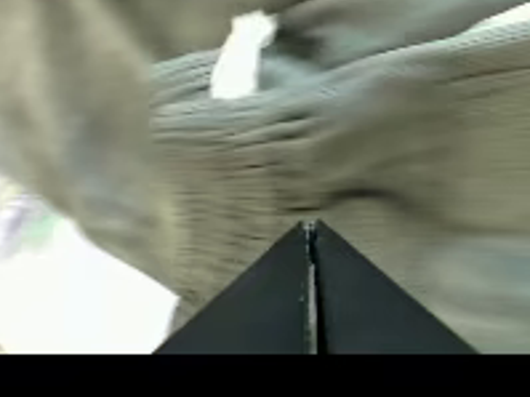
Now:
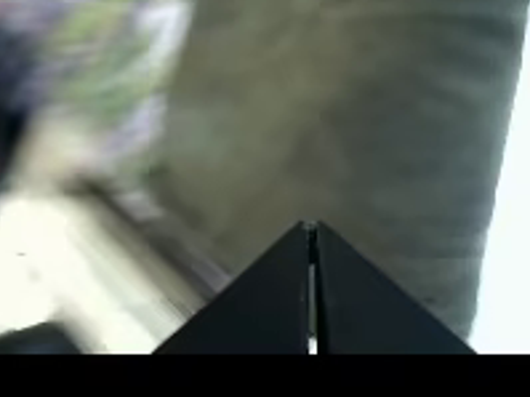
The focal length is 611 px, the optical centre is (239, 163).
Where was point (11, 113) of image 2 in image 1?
out of view
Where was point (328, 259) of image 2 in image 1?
on the gripper
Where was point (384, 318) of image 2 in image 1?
on the gripper
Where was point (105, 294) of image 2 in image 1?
out of view
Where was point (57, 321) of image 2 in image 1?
out of view
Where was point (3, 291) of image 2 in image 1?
out of view
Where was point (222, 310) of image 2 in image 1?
on the gripper
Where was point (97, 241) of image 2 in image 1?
out of view
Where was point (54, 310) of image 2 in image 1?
out of view
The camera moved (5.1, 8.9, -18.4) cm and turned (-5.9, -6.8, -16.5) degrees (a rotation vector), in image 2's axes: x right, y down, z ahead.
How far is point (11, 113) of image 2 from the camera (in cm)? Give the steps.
Same point in image 1: out of view, so can't triangulate
Estimated depth: about 86.6 cm
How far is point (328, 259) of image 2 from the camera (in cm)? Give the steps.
Same point in image 1: it moves with the camera, so can't triangulate
Estimated depth: about 13.8 cm
